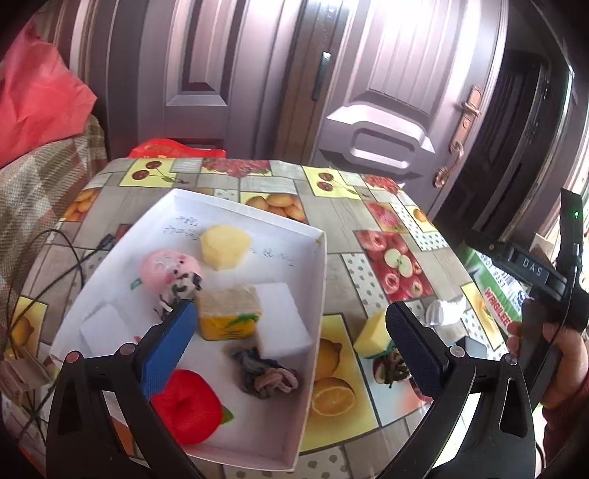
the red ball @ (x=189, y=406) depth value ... 12.8 cm.
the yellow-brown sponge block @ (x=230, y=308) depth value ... 17.3 cm.
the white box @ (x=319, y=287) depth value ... 26.6 cm.
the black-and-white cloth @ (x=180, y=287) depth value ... 18.8 cm.
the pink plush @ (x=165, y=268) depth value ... 21.6 cm.
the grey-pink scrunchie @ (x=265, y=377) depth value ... 17.1 cm.
